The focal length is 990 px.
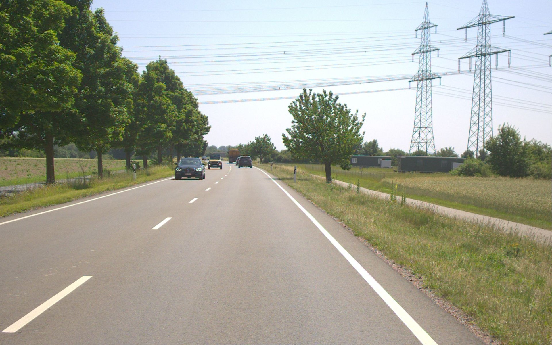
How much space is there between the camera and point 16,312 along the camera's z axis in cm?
960

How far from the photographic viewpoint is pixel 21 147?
47954 mm

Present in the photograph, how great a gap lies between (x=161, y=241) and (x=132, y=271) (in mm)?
4562

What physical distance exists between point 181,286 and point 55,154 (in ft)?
122

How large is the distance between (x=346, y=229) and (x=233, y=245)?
4.57 metres

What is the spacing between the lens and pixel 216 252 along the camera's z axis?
51.5 ft

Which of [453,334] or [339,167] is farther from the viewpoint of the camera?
[339,167]

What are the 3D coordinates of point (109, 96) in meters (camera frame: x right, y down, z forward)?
(-7.65, -3.36, 45.81)

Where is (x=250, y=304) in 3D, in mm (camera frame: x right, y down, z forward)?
(-240, 1400, 10216)

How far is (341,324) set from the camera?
9.20m

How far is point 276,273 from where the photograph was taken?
510 inches

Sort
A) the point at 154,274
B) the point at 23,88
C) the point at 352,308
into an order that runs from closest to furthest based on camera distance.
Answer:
1. the point at 352,308
2. the point at 154,274
3. the point at 23,88

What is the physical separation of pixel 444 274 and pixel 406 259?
6.37ft

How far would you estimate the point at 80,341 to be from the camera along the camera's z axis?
8.12m

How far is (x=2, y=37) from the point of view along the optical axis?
101 ft

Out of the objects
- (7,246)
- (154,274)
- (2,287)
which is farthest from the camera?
(7,246)

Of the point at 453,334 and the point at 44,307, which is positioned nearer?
the point at 453,334

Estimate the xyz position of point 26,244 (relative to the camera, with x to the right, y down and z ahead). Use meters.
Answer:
(-4.23, 1.27, 16.80)

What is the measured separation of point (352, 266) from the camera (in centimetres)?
1389

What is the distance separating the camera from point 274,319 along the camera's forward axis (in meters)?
9.34

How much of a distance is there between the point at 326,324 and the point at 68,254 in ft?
23.5

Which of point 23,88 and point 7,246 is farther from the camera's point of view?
point 23,88

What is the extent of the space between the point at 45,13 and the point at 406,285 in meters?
23.4
